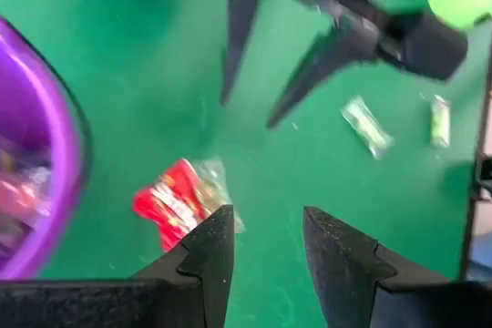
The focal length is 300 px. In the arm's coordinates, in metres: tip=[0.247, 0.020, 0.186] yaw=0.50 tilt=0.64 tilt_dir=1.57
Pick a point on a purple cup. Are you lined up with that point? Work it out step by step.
Purple cup: pixel (6, 94)
Where the gripper would land if it went straight down: (188, 224)
Error right in the image: about -0.132 m
Error up in the image: about 0.080 m
Image right, in the arm's axes = (cos(yaw), sin(yaw)) = (cos(0.50), sin(0.50)) = (0.878, 0.479)
Image up, in the arm's axes = (-sin(yaw), cos(yaw)) = (-0.479, 0.878)
Move = error right * image right + error up * image up = -0.132 * (0.878, 0.479) + 0.080 * (-0.479, 0.878) = (-0.154, 0.007) m
Goal = tip + move = (0.247, 0.020) + (-0.154, 0.007) = (0.093, 0.027) m
Length of the move = sqrt((-0.154)^2 + 0.007^2) = 0.154 m
Lined up (within 0.02 m)? 0.154 >= 0.02, so no
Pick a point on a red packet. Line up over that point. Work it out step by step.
Red packet: pixel (166, 203)
Where the gripper would land if it went straight down: (188, 224)
Error right in the image: about -0.023 m
Error up in the image: about 0.018 m
Image right, in the arm's axes = (cos(yaw), sin(yaw)) = (cos(0.50), sin(0.50)) = (0.878, 0.479)
Image up, in the arm's axes = (-sin(yaw), cos(yaw)) = (-0.479, 0.878)
Move = error right * image right + error up * image up = -0.023 * (0.878, 0.479) + 0.018 * (-0.479, 0.878) = (-0.029, 0.005) m
Goal = tip + move = (0.247, 0.020) + (-0.029, 0.005) = (0.218, 0.025) m
Length of the move = sqrt((-0.029)^2 + 0.005^2) = 0.029 m
Lined up before moving (within 0.02 m)? 0.029 >= 0.02, so no
